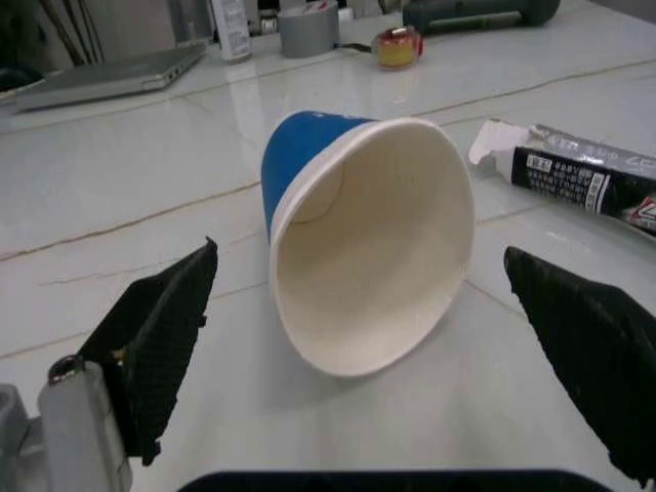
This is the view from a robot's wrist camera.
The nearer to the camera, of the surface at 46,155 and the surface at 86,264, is the surface at 86,264.
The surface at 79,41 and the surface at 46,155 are 2322 millimeters apart.
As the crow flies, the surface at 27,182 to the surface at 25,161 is 72 millimeters.
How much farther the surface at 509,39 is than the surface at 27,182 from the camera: 86 millimeters.
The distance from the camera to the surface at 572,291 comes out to 85 millimeters.
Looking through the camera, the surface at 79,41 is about 2143 millimeters away.
